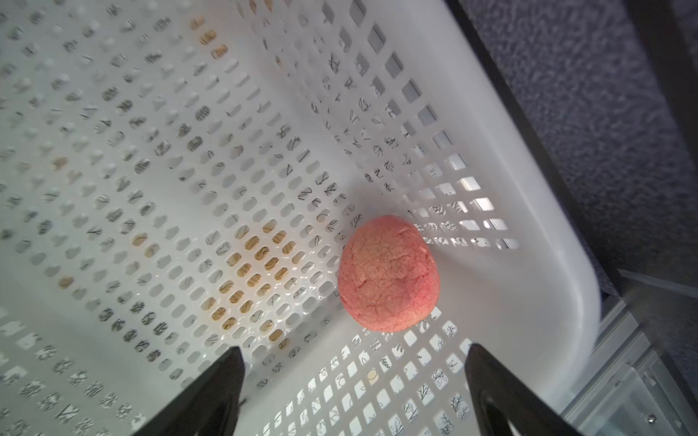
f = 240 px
which way to nudge the arm for the white basket at [134, 208], left or right
=> left
quick one: wrist camera frame, up or down for the fingers to point at the white basket at [134, 208]
=> up
How far to go forward till I'm level with the white basket at [134, 208] (mm)? No need to be exact.
=> 79 mm
